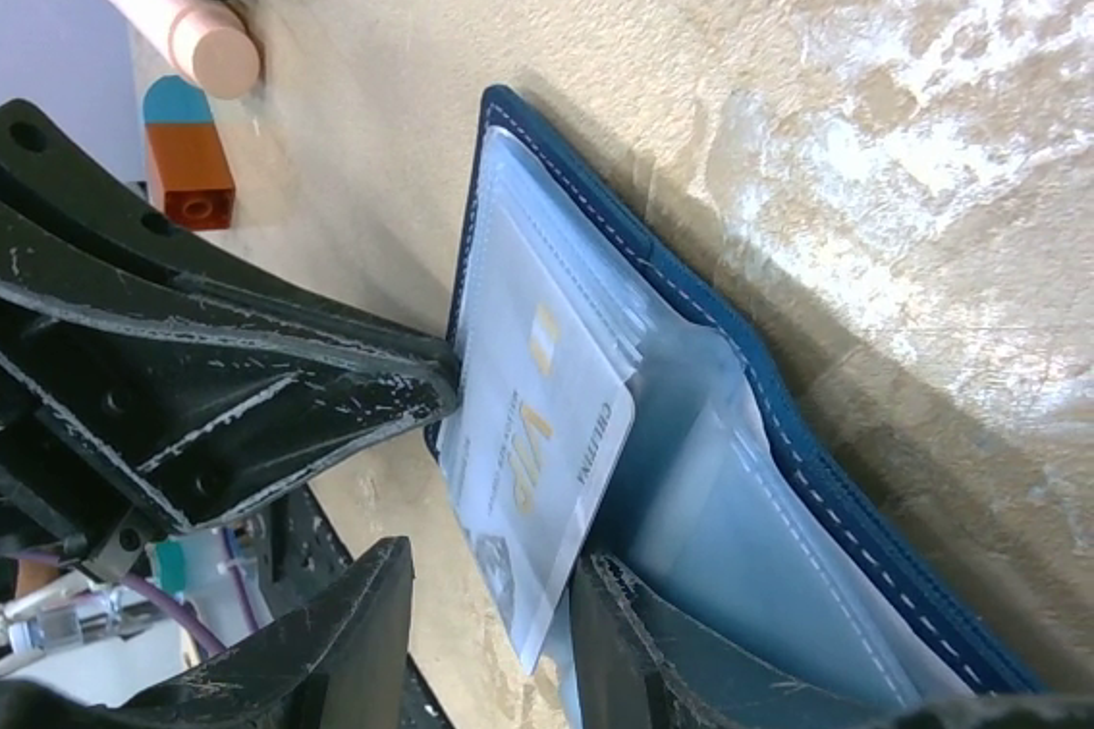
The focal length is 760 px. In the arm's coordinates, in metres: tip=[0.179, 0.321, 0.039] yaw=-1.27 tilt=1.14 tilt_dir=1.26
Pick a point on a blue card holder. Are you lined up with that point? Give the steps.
Blue card holder: pixel (873, 633)
Going straight down, the gripper lands at: (524, 544)
Error right in the image ≈ 0.073 m
Error up in the image ≈ 0.017 m (measured in the arm's xy plane; from this camera angle, the point appears below the landing spot)
Image right, in the arm's axes = (cos(yaw), sin(yaw)) = (cos(-1.27), sin(-1.27)) = (0.296, -0.955)
Image up, in the arm's axes = (-sin(yaw), cos(yaw)) = (0.955, 0.296)
Move = error right × image right + error up × image up = 0.073 × (0.296, -0.955) + 0.017 × (0.955, 0.296) = (0.038, -0.065) m
Goal = tip + move = (0.179, 0.321) + (0.038, -0.065) = (0.217, 0.256) m
Length of the move = √(0.038² + (-0.065)²) = 0.075 m
Lined up (within 0.02 m)? 0.075 ≥ 0.02, so no
